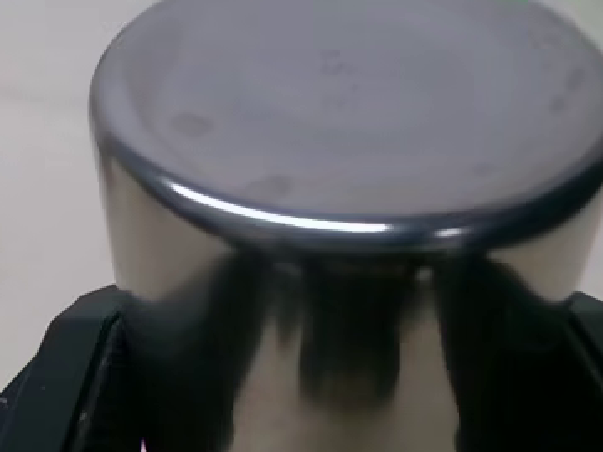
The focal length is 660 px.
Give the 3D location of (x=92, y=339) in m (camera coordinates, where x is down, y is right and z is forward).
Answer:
(0.013, -0.023, 0.071)

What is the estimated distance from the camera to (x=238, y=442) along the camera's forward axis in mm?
68

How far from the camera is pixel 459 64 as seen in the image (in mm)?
74

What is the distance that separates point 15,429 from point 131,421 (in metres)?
0.02

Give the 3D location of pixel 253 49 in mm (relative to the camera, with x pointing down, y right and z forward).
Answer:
(-20, -5, 75)

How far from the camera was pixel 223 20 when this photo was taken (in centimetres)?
7.9

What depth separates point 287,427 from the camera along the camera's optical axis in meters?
0.07

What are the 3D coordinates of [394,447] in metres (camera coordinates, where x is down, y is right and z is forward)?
(0.022, 0.009, 0.066)

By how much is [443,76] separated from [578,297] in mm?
31

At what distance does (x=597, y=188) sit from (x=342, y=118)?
0.081 feet

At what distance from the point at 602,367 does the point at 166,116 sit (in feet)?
0.17

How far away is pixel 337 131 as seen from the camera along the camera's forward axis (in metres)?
0.07

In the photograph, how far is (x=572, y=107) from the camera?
69 mm

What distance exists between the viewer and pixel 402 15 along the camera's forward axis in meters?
0.08

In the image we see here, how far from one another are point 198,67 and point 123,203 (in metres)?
0.02

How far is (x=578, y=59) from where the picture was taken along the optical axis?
0.08 meters

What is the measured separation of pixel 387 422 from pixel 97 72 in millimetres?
47

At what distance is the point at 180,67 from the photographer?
71 millimetres
